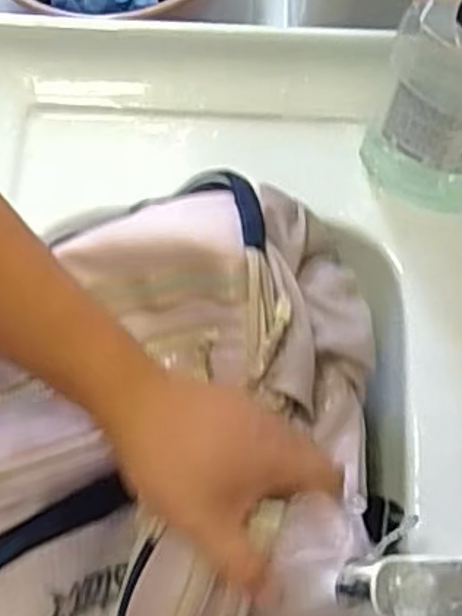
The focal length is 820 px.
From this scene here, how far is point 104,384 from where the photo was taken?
1.340 ft

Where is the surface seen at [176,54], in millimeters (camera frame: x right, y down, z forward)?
(-43, -197, 634)

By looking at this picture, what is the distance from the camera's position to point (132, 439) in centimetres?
41.8

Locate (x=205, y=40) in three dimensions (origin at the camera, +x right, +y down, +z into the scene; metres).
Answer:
(-0.020, -0.206, 0.628)

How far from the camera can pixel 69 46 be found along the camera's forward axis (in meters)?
0.633

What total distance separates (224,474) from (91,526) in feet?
0.433

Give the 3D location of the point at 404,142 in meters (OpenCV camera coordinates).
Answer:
(0.121, -0.116, 0.574)

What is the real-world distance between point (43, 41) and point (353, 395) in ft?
1.177

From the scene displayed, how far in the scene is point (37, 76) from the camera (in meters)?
0.634

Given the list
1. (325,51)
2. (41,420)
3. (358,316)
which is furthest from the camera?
(325,51)

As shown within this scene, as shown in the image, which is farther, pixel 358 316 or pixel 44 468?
pixel 358 316

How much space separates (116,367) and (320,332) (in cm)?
17.9

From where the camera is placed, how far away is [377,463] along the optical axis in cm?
58.5

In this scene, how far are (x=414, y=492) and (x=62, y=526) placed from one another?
235mm

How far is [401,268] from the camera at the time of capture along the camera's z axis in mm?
618

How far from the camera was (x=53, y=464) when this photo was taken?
0.497m

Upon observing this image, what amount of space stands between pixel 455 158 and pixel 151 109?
24.0 cm

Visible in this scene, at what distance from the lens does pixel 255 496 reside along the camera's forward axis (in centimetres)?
44.4

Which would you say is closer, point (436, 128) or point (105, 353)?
point (105, 353)

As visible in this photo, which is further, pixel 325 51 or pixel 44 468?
pixel 325 51

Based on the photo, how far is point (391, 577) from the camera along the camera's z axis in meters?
0.437

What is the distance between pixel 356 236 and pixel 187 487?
10.80 inches

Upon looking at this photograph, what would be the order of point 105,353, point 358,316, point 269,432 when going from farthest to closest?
point 358,316
point 269,432
point 105,353
